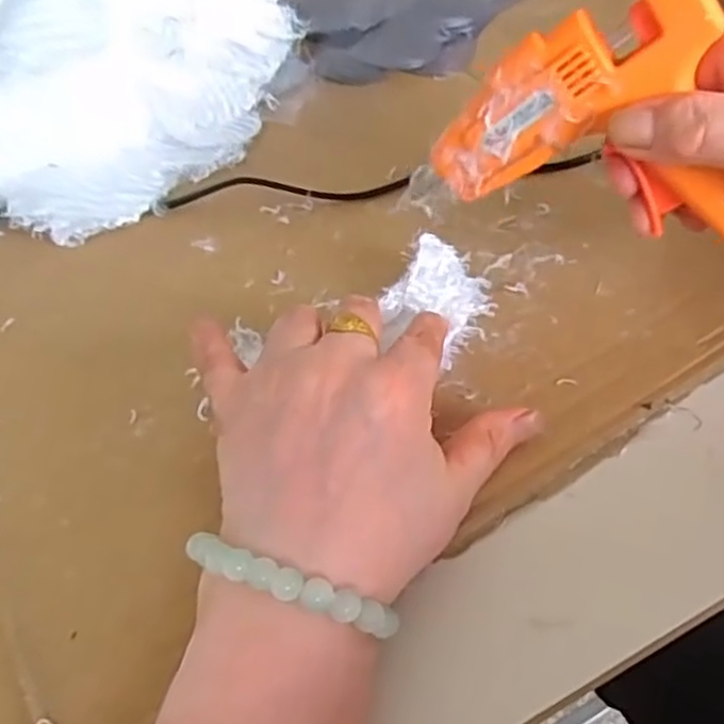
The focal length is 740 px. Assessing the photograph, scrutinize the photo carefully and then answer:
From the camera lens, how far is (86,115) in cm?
44.5

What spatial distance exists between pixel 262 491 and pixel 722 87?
0.21 m

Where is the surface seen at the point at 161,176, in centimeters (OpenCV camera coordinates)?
(-10.9, -10.2, 44.6)

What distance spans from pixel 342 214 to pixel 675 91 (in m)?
0.20

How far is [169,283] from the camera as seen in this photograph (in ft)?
1.31

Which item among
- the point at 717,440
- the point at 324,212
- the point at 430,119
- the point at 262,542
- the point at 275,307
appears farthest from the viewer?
the point at 430,119

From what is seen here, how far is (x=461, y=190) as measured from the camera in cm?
29.7

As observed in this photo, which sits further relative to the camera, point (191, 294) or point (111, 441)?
point (191, 294)

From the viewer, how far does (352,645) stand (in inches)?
8.97

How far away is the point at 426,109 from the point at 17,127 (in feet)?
0.75

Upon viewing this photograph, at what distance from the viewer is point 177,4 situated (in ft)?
1.48

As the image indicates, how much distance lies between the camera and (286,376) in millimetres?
273

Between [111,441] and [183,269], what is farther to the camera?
[183,269]

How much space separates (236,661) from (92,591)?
0.332ft

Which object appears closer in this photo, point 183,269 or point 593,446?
point 593,446

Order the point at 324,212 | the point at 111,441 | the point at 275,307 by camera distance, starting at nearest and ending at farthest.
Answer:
the point at 111,441, the point at 275,307, the point at 324,212

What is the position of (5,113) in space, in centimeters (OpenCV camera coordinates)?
(-18.2, -12.7, 42.9)

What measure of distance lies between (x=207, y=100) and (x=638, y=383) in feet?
0.99

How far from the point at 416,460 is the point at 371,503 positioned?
0.03 metres

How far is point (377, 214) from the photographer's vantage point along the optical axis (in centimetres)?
40.9

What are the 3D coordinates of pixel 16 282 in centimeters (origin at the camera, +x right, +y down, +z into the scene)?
(-17.6, -3.9, 42.0)

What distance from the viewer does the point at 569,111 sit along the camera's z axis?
0.881ft

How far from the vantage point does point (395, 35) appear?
19.75 inches
